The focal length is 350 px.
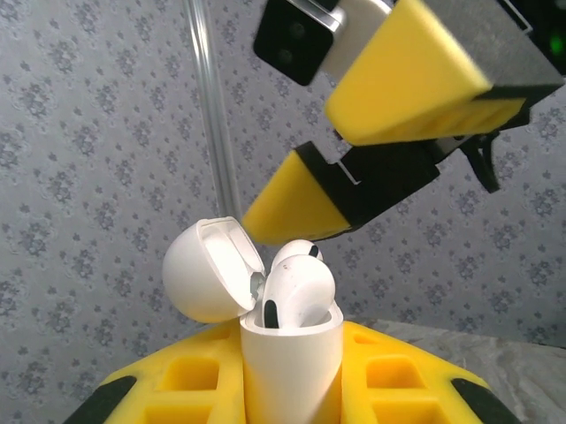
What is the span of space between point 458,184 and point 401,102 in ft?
2.095

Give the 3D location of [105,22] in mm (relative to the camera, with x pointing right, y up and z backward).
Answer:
(-305, 330, -597)

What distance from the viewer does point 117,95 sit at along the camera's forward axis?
0.618 meters

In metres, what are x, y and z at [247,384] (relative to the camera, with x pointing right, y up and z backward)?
(-0.007, -0.036, -0.072)

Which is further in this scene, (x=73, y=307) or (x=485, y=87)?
(x=73, y=307)

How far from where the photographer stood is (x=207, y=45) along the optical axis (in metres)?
0.794

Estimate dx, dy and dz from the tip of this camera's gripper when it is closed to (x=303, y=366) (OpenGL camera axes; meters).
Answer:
(0.003, 0.004, 0.025)

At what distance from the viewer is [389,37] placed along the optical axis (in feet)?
0.301

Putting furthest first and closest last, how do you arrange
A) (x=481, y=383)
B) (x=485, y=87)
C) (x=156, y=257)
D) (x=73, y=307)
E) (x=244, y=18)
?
(x=244, y=18) > (x=156, y=257) > (x=73, y=307) > (x=485, y=87) > (x=481, y=383)

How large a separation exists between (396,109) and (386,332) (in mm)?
656

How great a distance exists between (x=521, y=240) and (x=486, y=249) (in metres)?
0.058

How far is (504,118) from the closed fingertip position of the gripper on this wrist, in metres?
0.102

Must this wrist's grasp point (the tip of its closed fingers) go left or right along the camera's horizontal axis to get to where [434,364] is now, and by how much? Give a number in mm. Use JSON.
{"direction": "right", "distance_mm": 30}

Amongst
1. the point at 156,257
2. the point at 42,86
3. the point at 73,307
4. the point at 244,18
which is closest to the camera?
the point at 42,86

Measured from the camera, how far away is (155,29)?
27.20 inches

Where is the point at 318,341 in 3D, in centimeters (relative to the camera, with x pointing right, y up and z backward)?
(0.8, -2.6, -6.9)

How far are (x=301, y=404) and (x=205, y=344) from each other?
0.081ft

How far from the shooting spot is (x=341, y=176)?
0.609 feet

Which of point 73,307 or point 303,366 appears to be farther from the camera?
point 73,307

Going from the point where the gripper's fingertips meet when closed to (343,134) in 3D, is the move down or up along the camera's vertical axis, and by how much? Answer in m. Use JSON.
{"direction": "up", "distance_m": 0.055}

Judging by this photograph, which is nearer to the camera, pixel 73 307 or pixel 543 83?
pixel 543 83

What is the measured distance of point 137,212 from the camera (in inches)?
26.09

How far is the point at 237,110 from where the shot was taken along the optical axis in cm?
82.7

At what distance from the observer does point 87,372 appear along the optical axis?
0.576 metres

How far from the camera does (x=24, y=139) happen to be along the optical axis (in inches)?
19.36

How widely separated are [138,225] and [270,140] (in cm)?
34.5
